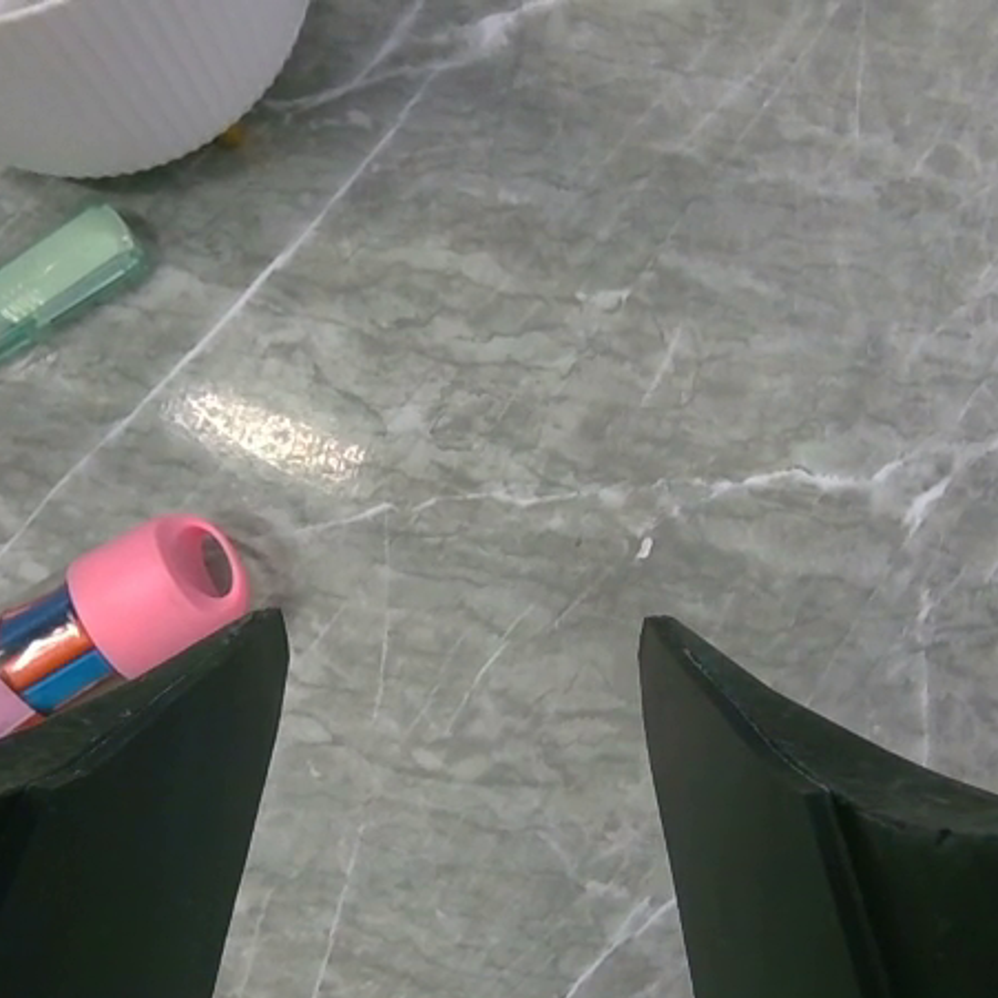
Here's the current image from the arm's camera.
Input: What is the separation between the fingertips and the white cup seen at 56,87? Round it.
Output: 19 centimeters
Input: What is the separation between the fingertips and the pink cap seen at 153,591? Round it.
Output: 13 centimeters
